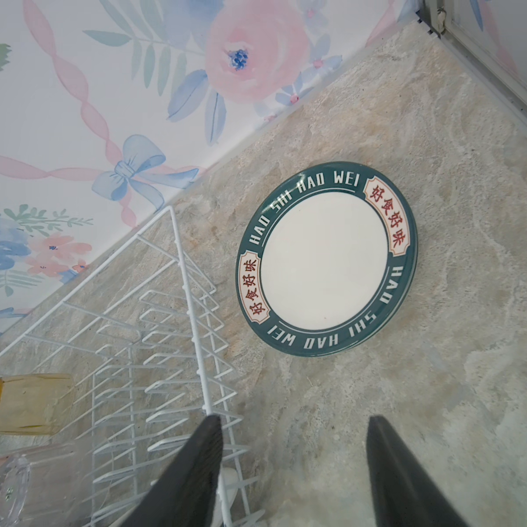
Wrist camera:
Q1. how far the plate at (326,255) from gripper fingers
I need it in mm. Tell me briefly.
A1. Distance from the claw tips to the plate at (326,255) is estimated at 239mm.

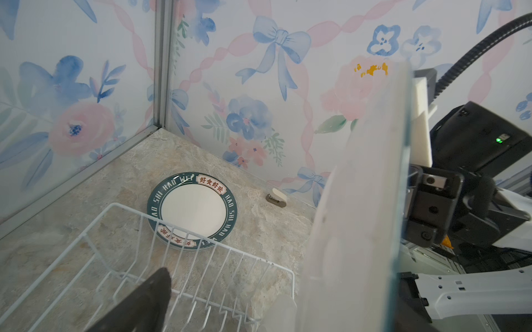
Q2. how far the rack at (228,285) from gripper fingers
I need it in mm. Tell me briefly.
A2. Distance from the claw tips to the rack at (228,285) is estimated at 349mm.

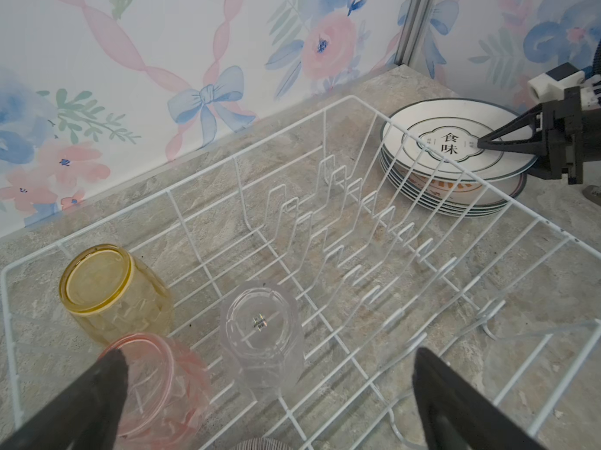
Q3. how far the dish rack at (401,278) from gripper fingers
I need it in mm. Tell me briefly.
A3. Distance from the claw tips to the dish rack at (401,278) is estimated at 327mm.

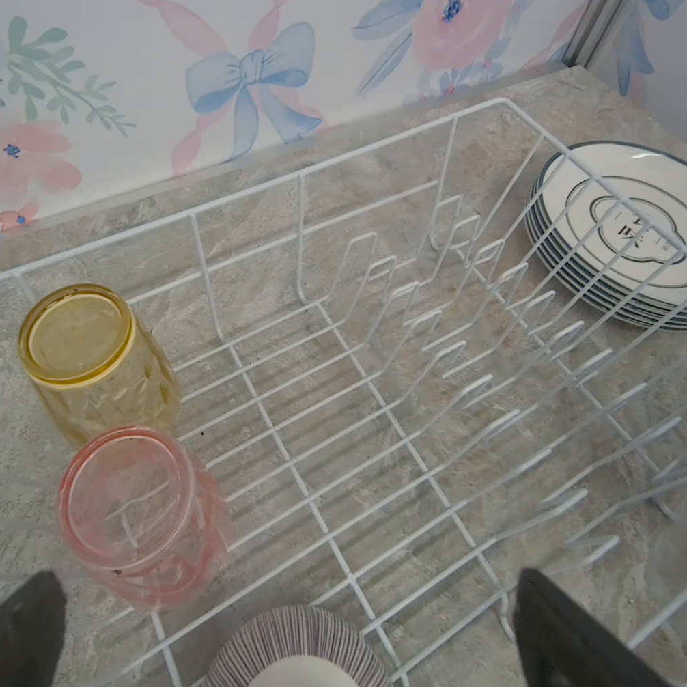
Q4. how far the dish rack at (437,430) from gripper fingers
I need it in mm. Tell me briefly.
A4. Distance from the claw tips to the dish rack at (437,430) is estimated at 287mm.

